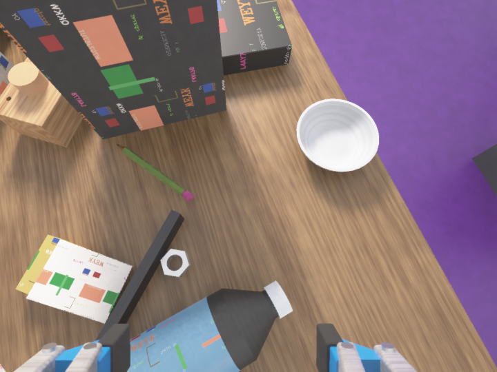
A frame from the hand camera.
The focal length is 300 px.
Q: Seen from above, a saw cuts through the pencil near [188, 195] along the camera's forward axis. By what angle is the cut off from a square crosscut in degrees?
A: 36
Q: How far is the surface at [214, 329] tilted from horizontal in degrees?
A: 13
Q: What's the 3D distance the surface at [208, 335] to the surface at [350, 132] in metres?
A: 0.275
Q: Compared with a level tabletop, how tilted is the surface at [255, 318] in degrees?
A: 34
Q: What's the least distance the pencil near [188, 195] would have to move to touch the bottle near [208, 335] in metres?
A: 0.105
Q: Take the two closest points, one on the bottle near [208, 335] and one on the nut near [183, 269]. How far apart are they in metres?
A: 0.034
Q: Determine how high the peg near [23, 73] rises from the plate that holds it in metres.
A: 0.018
